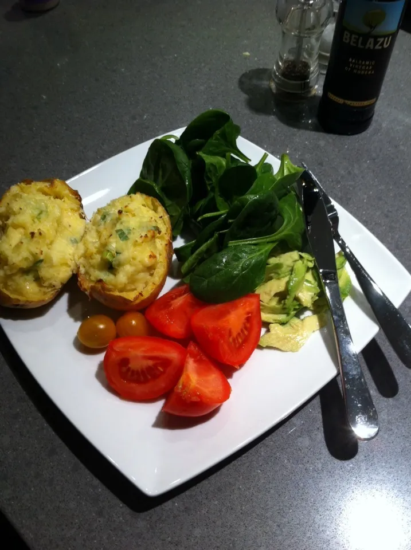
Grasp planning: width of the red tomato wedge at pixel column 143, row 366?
4.1 cm
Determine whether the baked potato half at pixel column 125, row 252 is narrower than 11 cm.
yes
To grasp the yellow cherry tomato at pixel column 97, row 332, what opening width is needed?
2.7 cm
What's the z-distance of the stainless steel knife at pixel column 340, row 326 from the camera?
46.5 cm
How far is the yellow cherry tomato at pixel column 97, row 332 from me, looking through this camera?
46.1 cm
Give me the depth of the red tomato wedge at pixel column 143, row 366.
44.0 cm
